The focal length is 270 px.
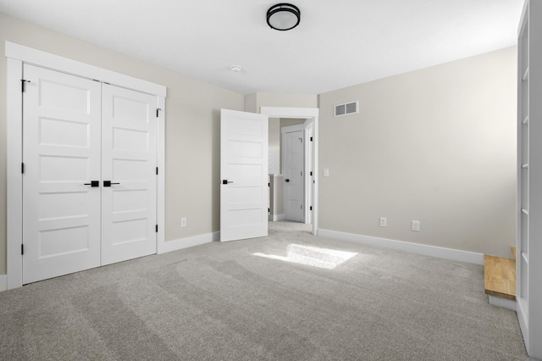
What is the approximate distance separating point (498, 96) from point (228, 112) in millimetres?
3364

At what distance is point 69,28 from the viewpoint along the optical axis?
2633 millimetres

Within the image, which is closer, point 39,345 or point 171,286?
point 39,345

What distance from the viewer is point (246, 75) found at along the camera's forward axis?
12.5ft

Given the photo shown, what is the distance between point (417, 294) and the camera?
7.57 ft

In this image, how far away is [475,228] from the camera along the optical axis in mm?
3178

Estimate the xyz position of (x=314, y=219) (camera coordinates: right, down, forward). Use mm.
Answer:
(734, 663, 4617)

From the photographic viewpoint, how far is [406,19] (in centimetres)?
245

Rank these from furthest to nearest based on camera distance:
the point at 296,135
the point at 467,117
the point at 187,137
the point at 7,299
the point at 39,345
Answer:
1. the point at 296,135
2. the point at 187,137
3. the point at 467,117
4. the point at 7,299
5. the point at 39,345

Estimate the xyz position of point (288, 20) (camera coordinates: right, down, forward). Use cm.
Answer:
(15, -139, 238)

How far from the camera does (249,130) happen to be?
4.39 meters

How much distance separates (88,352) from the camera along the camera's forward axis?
1532mm

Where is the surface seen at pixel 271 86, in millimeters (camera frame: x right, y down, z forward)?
(7, -1453, 4219)

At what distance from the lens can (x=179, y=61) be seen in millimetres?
3365

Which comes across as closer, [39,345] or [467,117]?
[39,345]

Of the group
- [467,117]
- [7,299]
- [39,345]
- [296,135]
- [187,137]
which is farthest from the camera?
[296,135]

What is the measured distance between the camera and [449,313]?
6.54 feet

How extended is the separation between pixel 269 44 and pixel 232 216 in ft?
8.10

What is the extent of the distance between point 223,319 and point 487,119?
3450 millimetres

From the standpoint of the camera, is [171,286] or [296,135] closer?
[171,286]

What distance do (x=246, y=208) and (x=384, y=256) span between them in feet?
6.91

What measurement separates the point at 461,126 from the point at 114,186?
4.10m

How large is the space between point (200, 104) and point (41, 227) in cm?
241
